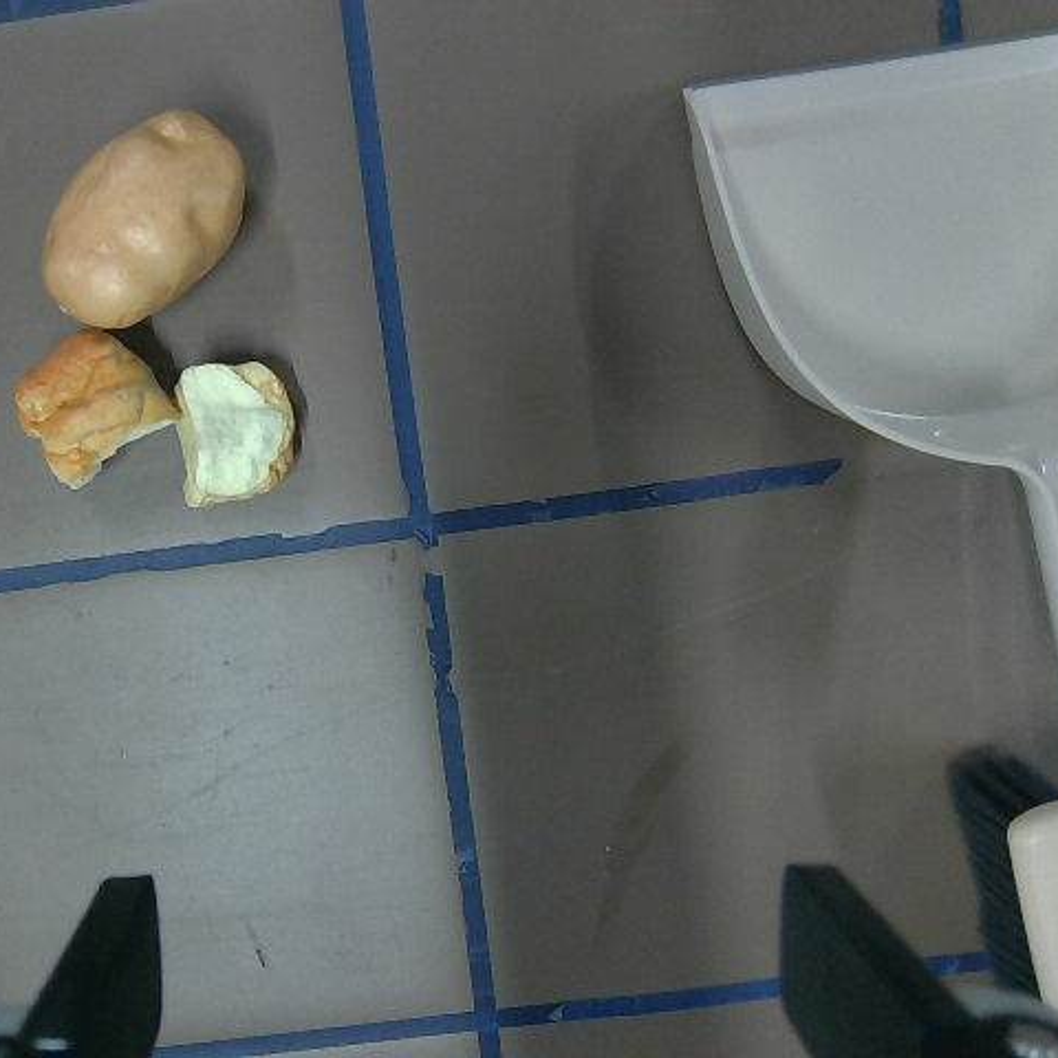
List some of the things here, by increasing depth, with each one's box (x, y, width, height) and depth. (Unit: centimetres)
1. bread piece: [42, 110, 203, 218], 37.8 cm
2. bread piece: [15, 331, 166, 158], 40.7 cm
3. bread piece: [176, 361, 119, 146], 41.5 cm

